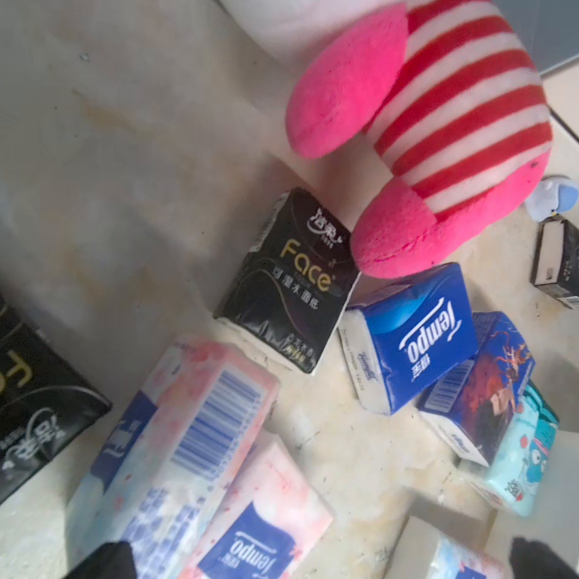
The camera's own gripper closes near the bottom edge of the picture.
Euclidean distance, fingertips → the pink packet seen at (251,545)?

0.071 m

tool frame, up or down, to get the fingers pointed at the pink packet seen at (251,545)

down

